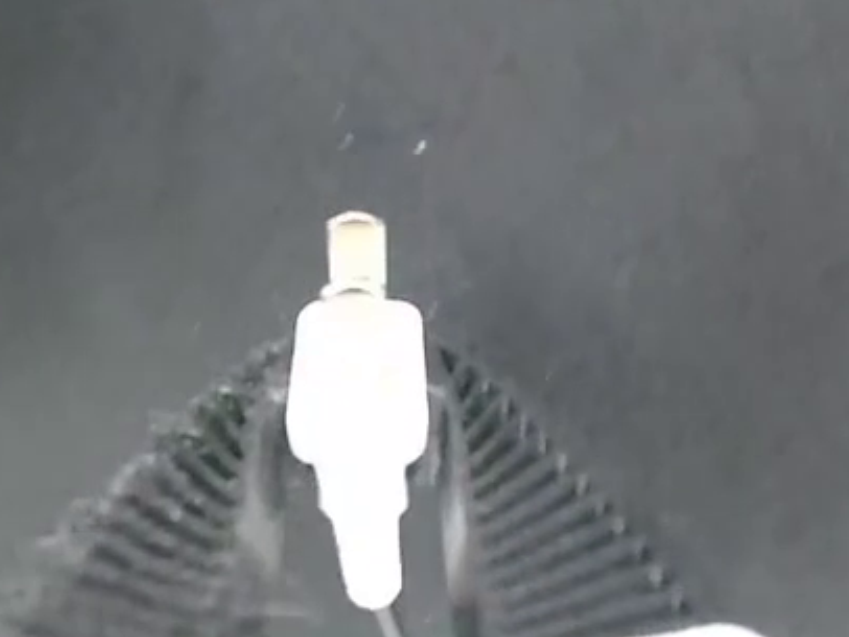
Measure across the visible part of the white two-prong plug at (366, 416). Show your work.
Real size ≈ 1.7 cm
Edges: (285, 416), (427, 416)
Apparent size = 427 - 285 = 142 px
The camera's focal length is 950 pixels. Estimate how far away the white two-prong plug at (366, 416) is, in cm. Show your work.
Distance from the camera = focal length * real size / apparent size = 950 * 1.7 / 142 = 11.4 cm
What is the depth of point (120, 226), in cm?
15.3
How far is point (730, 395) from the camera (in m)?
0.18
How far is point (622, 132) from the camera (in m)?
0.16
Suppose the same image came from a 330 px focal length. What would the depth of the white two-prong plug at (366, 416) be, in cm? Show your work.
Distance from the camera = focal length * real size / apparent size = 330 * 1.7 / 142 = 4.0 cm
